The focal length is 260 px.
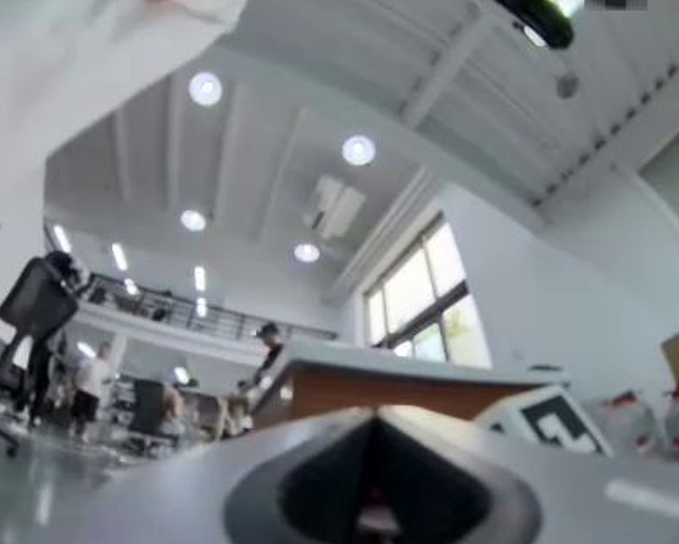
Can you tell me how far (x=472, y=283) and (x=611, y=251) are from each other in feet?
5.667

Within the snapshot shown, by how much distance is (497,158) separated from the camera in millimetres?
2074

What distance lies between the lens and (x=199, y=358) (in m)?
5.684

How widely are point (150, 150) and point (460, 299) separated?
23.788 ft

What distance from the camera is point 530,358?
2180mm

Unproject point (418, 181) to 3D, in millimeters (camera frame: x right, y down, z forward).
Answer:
(1388, -1634, 4449)

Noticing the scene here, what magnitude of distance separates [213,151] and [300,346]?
6.468 meters

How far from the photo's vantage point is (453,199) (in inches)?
158.96

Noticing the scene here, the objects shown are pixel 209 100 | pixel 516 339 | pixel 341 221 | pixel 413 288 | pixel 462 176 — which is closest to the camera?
pixel 462 176

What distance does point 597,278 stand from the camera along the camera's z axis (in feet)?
5.721

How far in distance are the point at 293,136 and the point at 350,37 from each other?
364.7 cm

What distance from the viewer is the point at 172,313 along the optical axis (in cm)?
566.0

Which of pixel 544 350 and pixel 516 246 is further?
pixel 516 246

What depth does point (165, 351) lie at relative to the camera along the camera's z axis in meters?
5.445

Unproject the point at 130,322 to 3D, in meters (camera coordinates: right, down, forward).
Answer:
(-4.460, 1.021, 4.879)

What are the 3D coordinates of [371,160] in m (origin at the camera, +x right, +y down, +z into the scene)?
(0.584, -2.175, 4.889)

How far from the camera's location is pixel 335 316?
23.445ft

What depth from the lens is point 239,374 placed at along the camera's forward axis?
19.094 ft

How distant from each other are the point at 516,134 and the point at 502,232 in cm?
140.5

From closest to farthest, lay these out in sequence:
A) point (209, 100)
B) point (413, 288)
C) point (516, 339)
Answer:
point (516, 339) → point (209, 100) → point (413, 288)

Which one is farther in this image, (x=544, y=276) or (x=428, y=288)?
(x=428, y=288)

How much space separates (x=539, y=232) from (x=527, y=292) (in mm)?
689

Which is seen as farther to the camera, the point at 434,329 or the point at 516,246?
the point at 434,329
